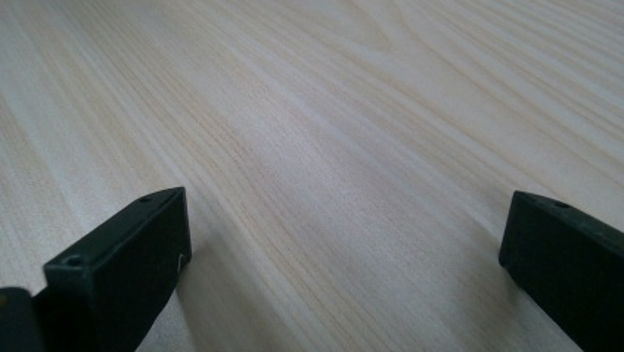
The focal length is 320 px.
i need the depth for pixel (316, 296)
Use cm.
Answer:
9.2 centimeters.
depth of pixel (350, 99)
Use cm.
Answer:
12.4 centimeters.
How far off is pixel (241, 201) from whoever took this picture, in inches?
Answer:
4.1 inches.
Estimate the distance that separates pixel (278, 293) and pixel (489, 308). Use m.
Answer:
0.060 meters.
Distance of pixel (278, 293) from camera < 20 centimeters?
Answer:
Yes.
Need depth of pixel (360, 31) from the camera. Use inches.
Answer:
5.6 inches.
